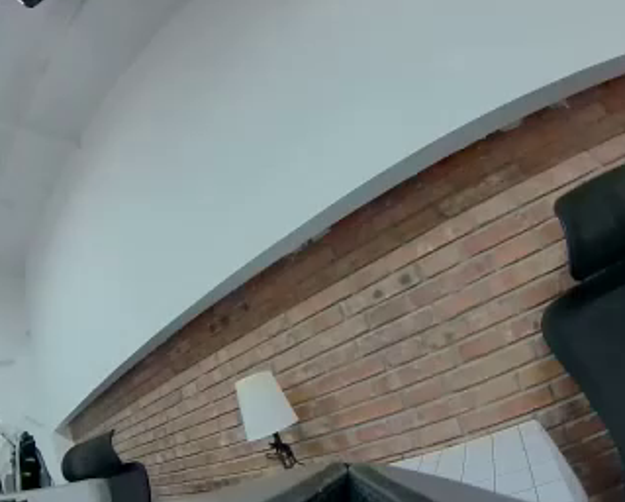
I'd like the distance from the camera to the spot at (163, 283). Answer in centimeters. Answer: 107.0 cm.
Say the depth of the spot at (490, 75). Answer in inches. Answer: 23.8 in.
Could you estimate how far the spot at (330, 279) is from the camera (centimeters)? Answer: 87.5 cm.
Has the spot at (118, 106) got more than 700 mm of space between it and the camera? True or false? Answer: True.
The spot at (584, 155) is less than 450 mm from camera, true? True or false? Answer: False.
